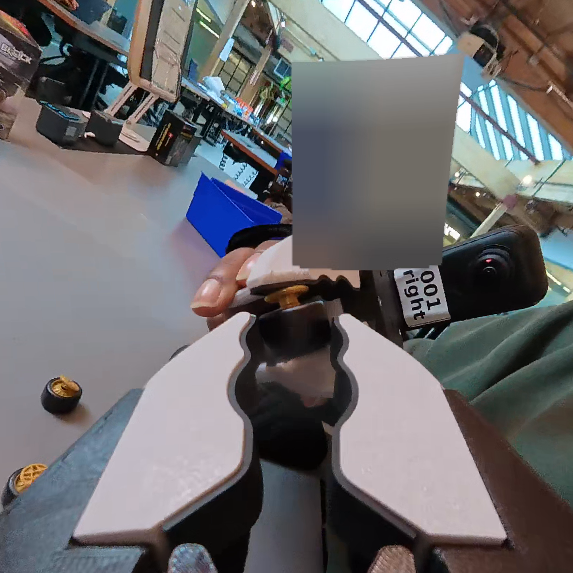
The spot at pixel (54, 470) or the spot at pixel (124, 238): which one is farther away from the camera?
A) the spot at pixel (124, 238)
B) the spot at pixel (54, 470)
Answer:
A
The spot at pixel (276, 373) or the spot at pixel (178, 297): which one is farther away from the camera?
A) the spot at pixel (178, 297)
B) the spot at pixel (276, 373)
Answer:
A
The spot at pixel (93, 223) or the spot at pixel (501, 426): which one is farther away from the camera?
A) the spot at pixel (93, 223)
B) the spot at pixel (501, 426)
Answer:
A
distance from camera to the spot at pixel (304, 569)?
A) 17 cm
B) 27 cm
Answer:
B
